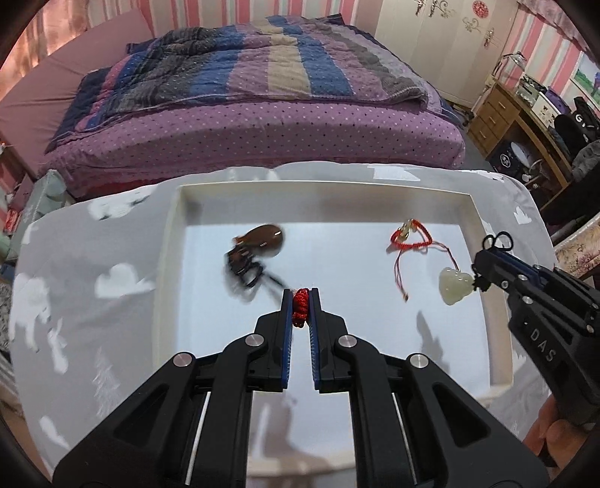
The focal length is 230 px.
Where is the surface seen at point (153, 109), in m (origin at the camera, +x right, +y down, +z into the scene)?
(-0.592, -0.528, 0.692)

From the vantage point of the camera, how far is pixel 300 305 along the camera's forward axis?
11.4cm

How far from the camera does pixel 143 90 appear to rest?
712 mm

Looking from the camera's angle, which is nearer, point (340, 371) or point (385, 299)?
point (340, 371)

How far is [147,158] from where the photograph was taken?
2.458 feet

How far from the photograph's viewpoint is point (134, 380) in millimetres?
138

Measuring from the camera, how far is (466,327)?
188mm

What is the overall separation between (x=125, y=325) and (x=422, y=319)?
280 mm

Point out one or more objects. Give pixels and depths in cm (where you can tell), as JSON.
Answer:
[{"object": "tray", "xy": [171, 240], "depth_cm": 17.3}, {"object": "dark brown pendant", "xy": [267, 240], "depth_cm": 20.0}, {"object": "red bracelet", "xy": [411, 240]}, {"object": "pale heart pendant", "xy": [455, 284], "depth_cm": 14.8}]

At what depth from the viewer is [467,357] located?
0.173 meters

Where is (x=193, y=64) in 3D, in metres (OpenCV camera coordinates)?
(-0.536, -0.881, 0.832)

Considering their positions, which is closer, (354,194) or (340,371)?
(340,371)

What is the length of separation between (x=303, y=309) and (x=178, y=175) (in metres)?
0.957

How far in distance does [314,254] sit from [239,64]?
1.066 metres

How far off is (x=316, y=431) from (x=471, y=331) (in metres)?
0.188

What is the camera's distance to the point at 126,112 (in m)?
0.673

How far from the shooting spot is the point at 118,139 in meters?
0.662

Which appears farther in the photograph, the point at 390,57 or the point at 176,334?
the point at 390,57
